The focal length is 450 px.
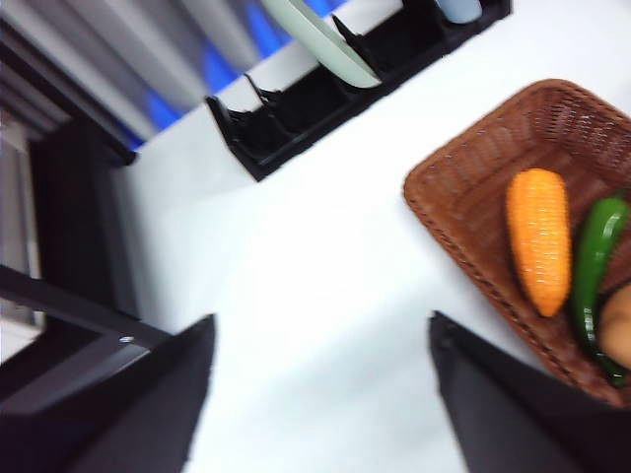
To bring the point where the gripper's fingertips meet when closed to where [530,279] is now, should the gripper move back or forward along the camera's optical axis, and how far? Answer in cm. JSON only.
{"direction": "forward", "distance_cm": 24.7}

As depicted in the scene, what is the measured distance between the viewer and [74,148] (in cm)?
64.2

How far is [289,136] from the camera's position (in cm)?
61.7

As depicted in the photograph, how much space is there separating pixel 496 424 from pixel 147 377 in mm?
71

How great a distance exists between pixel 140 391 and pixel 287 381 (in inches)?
16.23

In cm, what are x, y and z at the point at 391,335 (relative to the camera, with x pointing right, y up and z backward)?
(7.1, -10.1, -46.0)

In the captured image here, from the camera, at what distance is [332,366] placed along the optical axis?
1.536ft

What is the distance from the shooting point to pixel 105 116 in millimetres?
717

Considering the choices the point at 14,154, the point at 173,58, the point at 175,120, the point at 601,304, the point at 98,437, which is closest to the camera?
the point at 98,437

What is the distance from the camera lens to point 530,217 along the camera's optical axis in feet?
1.295

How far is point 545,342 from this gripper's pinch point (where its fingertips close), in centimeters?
27.6

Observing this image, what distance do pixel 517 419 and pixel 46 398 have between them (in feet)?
1.694

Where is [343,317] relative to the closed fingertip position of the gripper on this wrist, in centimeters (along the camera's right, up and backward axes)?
(2.3, -6.1, -35.6)

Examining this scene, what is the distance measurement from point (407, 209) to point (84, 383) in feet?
1.317

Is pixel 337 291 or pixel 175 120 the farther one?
pixel 175 120

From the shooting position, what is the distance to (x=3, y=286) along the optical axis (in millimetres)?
320

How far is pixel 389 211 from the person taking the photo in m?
0.529

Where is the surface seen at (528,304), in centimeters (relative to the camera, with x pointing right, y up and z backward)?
(18.5, -6.0, -40.5)

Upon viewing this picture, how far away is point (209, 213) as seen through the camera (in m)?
0.638

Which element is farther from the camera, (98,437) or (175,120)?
(175,120)

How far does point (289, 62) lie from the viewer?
28.88 inches

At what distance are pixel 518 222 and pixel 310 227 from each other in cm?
24.9

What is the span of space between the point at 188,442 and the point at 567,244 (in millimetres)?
370

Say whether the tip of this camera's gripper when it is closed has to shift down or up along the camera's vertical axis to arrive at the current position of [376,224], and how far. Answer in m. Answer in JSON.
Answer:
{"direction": "up", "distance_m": 0.042}

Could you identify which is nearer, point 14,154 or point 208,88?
point 14,154

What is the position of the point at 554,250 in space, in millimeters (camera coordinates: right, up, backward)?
(195, -11, -379)

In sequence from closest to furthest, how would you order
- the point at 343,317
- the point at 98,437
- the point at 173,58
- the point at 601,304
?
1. the point at 98,437
2. the point at 601,304
3. the point at 343,317
4. the point at 173,58
